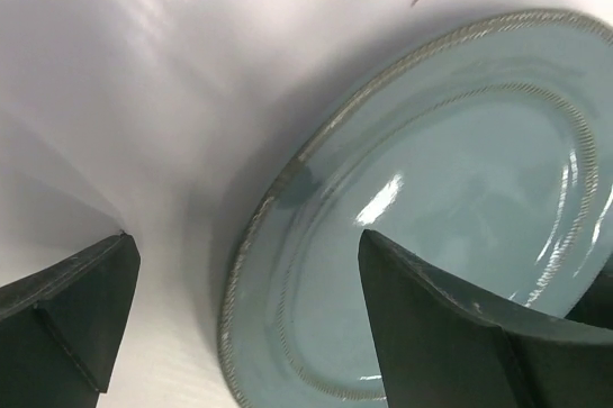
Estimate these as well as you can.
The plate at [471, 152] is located 10.6 cm from the end effector's fingertips.
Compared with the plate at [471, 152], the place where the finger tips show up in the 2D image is lower.
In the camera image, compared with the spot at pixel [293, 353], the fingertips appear higher.
